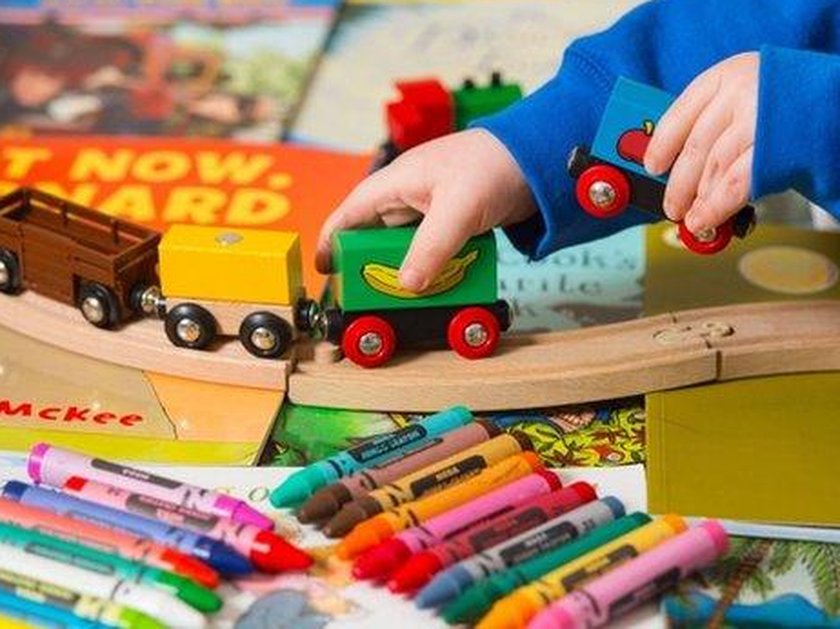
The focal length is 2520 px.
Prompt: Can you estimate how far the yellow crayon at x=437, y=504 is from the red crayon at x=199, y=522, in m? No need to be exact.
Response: 0.08 m

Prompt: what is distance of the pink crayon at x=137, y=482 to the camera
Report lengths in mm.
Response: 880 mm

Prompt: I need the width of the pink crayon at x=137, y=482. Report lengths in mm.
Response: 7 mm

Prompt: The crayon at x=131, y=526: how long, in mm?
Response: 87 mm

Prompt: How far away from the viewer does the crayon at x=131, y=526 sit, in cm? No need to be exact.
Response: 86 cm

